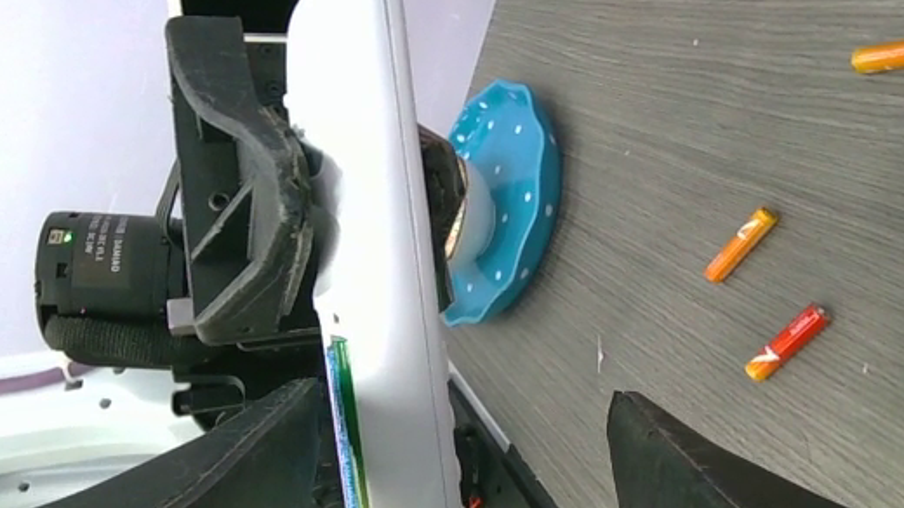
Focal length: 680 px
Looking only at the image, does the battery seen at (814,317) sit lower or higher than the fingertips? higher
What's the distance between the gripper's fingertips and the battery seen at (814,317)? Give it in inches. approximately 7.7 inches
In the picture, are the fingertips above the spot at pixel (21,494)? yes
